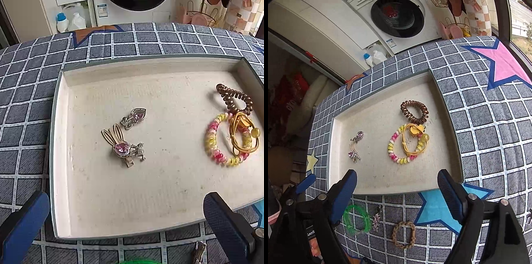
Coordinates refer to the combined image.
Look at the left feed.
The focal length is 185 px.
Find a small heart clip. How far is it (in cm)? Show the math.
Position in the image: (134, 118)
Opposite edges: (123, 126), (145, 108)
Span in pixels = √((145 − 123)² + (126 − 108)²) = 28 px
Real span ≈ 3.5 cm
Depth = focal length × real span / span in pixels = 185 × 3.5 / 28 = 23.1 cm
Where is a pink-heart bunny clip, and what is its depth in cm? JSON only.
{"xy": [123, 148], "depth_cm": 19.7}
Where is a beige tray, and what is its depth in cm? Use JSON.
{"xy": [61, 144], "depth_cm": 20.4}
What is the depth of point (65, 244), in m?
0.17
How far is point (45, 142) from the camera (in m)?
0.22
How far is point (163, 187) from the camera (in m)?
0.19
